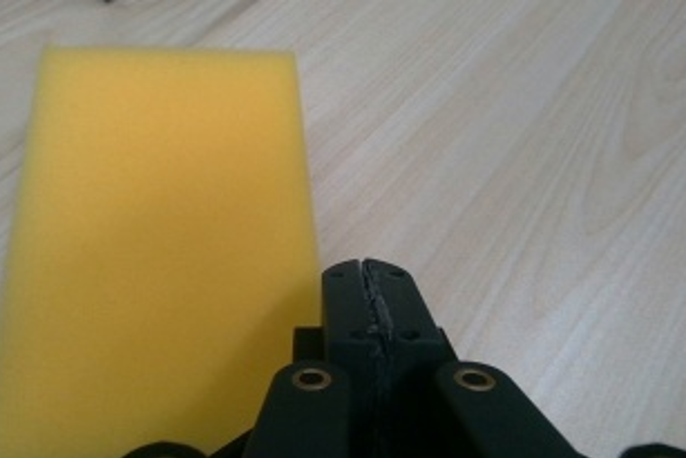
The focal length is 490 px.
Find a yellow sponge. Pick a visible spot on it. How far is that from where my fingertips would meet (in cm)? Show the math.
Where the fingertips would meet: at (361, 300), depth ≈ 11.4 cm
Yellow sponge: at (159, 293), depth ≈ 11.6 cm
Ahead = object depth - fingertip depth = 11.6 - 11.4 = 0.2 cm
Right of the fingertips ≈ -4.8 cm
Down from the fingertips ≈ -0.1 cm
Total distance = sqrt(ahead^2 + right^2 + down^2) = sqrt(0.2^2 + (-4.8)^2 + (-0.1)^2) = 4.8 cm
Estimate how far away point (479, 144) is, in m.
0.175
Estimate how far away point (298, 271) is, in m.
0.107
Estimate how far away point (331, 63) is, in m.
0.181
